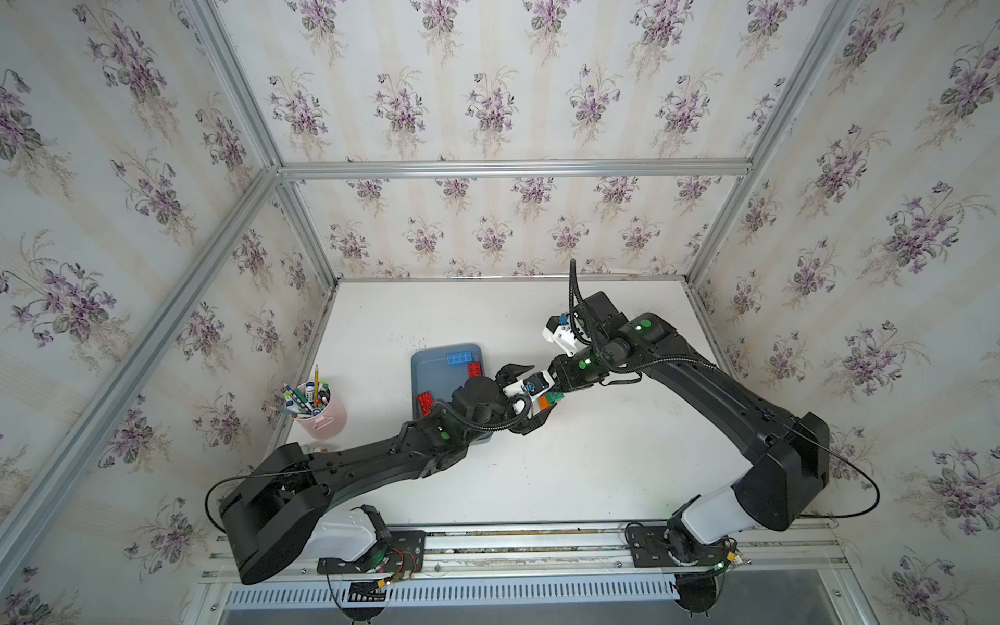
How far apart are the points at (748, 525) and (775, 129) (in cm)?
86.4
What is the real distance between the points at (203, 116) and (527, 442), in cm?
95.7
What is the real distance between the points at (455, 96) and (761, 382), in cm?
103.6
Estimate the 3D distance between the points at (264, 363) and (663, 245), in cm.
118.3
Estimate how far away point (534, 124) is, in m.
0.931
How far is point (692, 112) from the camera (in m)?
0.904
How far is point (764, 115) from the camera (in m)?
0.898
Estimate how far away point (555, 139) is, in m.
0.950
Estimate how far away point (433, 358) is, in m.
1.021
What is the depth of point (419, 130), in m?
0.928
